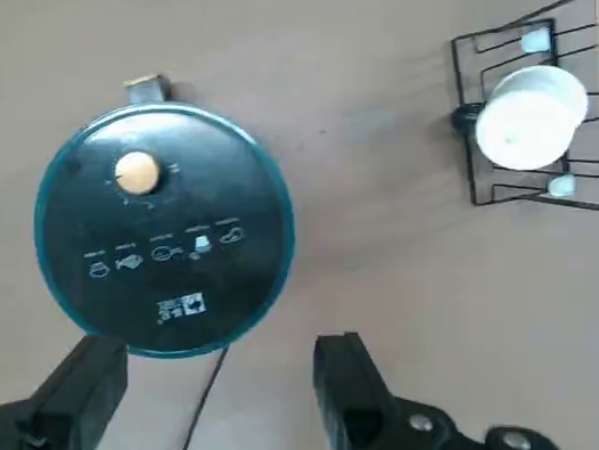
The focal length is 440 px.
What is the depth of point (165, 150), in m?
0.343
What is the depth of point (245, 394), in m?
0.649
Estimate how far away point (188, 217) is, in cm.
34.9
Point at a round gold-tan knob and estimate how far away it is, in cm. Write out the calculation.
Pixel: (138, 170)
Edges: (115, 173), (158, 173)
Apparent size = 158 - 115 = 43 px
Real size ≈ 3.2 cm
Depth = focal length · real size / apparent size = 440 · 3.2 / 43 = 32.7 cm
